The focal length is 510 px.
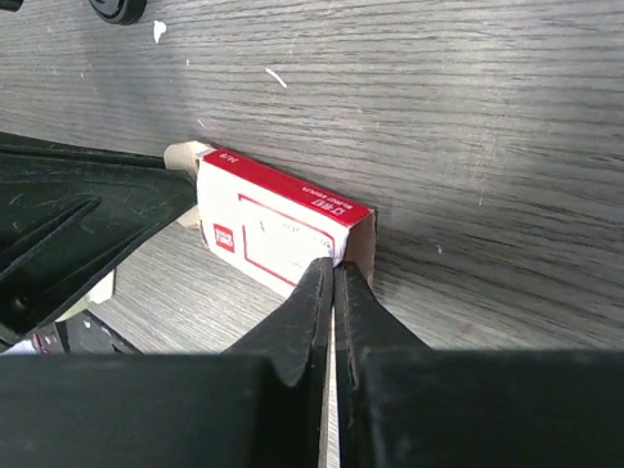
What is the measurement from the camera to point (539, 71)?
0.313 ft

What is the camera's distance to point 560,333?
113 mm

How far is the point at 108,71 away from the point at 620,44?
8.17 inches

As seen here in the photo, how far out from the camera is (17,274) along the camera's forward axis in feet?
0.587

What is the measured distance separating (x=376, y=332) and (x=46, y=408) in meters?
0.065

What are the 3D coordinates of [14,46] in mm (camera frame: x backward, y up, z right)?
(-301, 111, -175)

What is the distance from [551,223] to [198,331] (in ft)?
0.628

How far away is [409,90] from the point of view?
0.118m

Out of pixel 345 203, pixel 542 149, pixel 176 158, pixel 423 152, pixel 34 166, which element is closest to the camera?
pixel 542 149

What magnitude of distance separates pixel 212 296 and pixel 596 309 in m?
0.165

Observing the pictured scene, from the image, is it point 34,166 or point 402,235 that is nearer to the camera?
point 402,235

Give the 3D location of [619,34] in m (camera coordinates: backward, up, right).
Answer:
(-0.083, 0.035, 0.054)

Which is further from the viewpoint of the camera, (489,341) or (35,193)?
(35,193)

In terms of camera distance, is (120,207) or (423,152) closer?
(423,152)

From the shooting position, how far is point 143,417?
0.108 ft

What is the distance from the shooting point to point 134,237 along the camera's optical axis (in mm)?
192

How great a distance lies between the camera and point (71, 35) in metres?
0.242

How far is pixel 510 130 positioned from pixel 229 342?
0.170 m

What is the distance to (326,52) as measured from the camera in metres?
0.133

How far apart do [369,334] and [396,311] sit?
0.062 metres

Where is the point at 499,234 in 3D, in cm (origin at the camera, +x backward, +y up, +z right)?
(-11.5, 0.0, 4.4)

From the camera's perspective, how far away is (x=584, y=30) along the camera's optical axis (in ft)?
0.285

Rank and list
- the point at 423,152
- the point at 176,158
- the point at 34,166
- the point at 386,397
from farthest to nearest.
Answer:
the point at 176,158 > the point at 34,166 > the point at 423,152 > the point at 386,397
